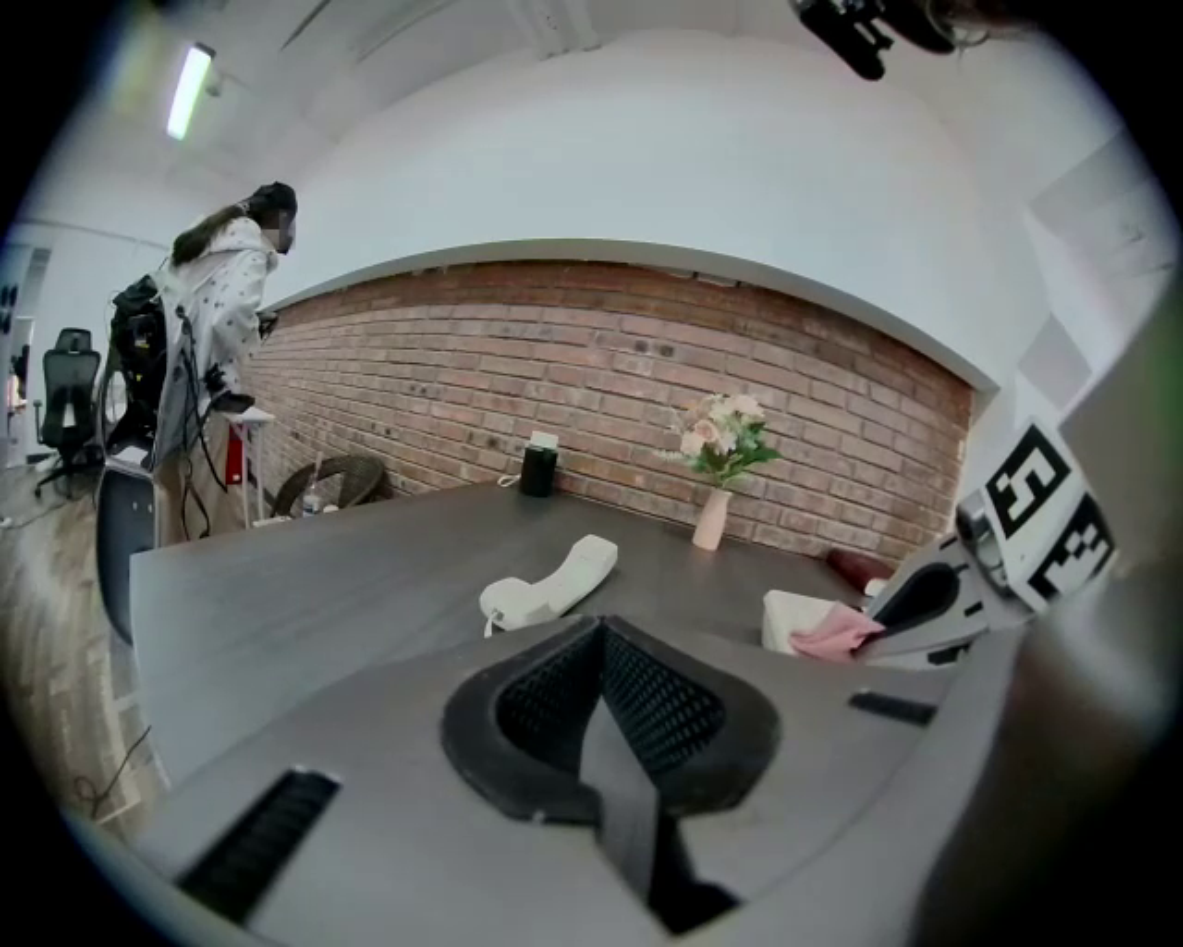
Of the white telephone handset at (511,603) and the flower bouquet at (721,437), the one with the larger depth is the flower bouquet.
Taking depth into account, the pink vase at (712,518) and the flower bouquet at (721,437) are 7.4 inches apart.
